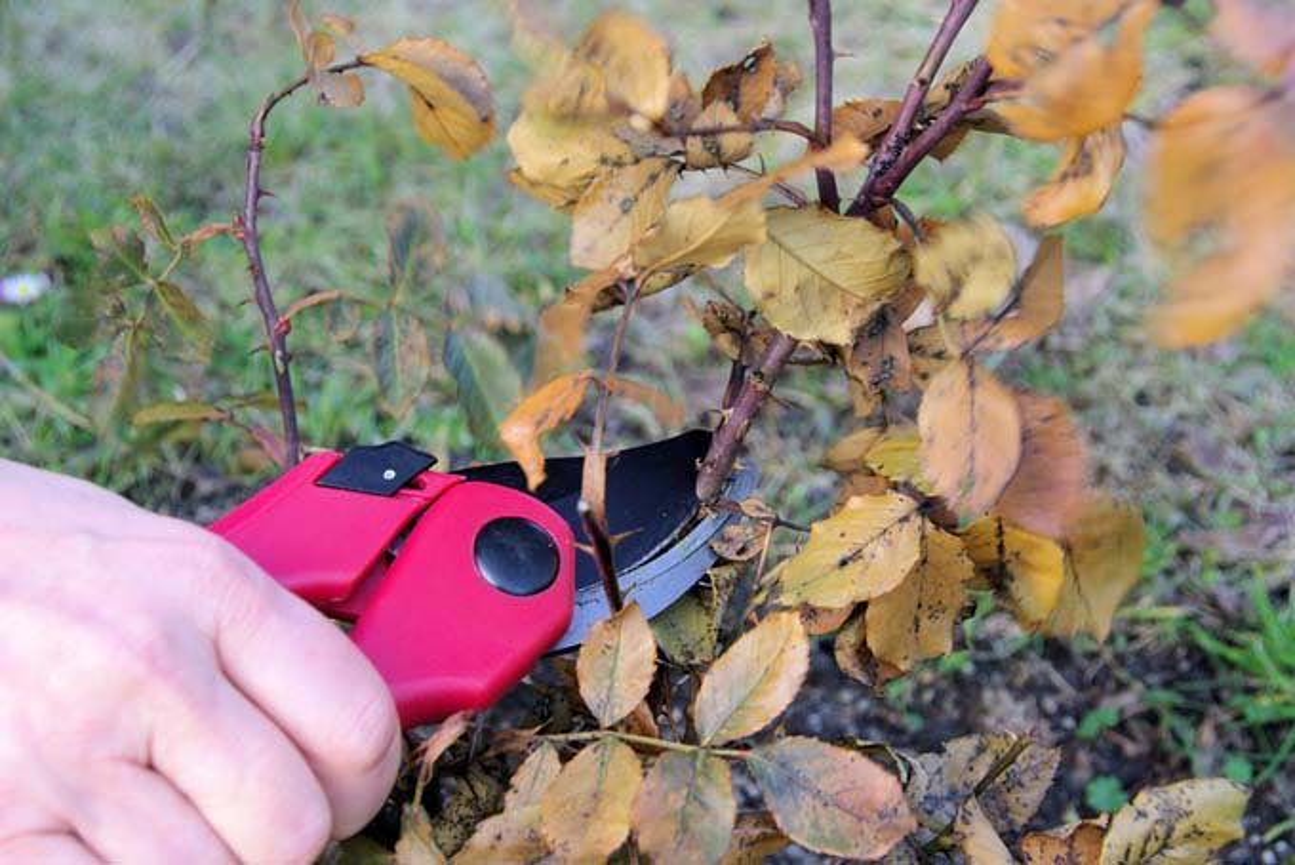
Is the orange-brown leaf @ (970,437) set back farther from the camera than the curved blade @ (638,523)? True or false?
false
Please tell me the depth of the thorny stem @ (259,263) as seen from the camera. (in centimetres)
51 centimetres
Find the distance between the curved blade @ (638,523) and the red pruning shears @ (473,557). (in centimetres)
5 centimetres
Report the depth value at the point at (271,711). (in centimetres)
41 centimetres
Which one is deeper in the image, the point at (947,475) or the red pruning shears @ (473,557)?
the red pruning shears @ (473,557)
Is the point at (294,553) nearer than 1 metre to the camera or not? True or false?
true
